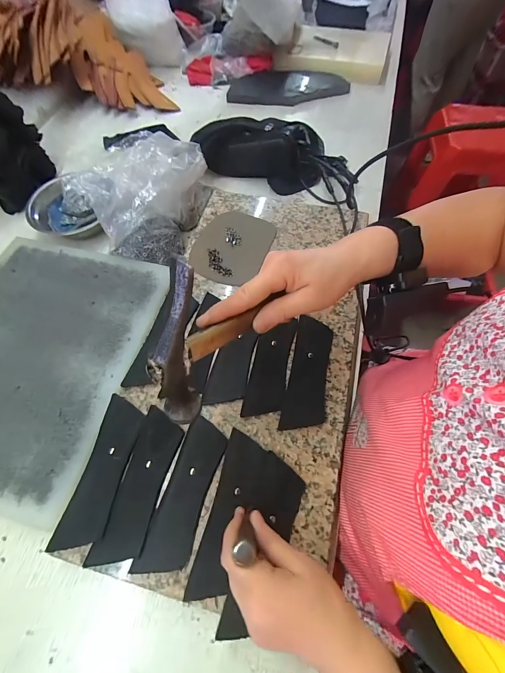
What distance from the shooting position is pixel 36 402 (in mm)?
378

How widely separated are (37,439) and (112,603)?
204 mm

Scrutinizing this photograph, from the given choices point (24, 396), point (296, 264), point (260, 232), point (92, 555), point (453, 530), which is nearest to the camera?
point (453, 530)

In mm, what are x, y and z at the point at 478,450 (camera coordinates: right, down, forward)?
(139, 70, 177)

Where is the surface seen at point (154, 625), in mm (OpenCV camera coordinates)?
(-104, 306, 305)

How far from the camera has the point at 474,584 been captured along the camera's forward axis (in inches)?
5.95

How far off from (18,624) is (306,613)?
0.321 metres

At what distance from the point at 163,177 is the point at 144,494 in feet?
1.491

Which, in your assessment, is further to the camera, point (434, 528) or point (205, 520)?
point (205, 520)

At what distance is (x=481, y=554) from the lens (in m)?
0.153

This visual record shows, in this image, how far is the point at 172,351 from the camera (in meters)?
0.207

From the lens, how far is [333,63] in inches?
31.37

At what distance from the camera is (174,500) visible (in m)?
0.329

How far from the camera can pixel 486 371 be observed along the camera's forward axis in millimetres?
195

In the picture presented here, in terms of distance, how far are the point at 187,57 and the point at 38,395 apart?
1.014 meters

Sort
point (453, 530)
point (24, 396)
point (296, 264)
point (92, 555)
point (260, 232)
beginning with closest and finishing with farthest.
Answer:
point (453, 530) → point (296, 264) → point (92, 555) → point (24, 396) → point (260, 232)

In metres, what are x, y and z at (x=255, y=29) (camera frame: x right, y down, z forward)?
(0.007, -0.784, 0.733)

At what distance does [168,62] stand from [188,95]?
152mm

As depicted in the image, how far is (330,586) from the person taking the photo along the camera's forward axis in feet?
0.778

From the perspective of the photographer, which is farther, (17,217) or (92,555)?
(17,217)

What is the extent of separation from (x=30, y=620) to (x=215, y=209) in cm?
61.4

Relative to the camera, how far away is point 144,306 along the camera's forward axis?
442 mm
